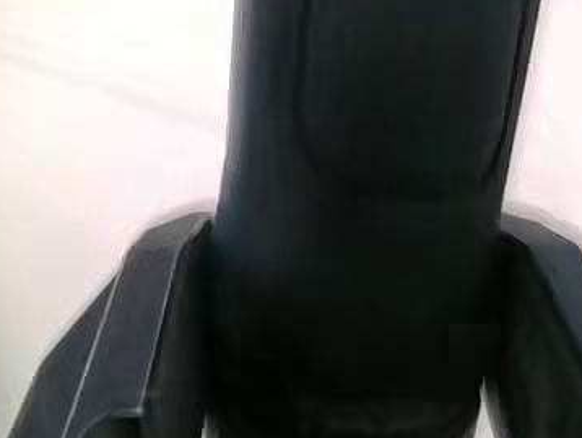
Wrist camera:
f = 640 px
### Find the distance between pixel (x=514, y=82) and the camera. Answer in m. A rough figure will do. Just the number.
0.07

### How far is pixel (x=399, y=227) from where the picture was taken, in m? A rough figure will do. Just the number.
0.07

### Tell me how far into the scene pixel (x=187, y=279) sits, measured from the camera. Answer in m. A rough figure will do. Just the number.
0.07

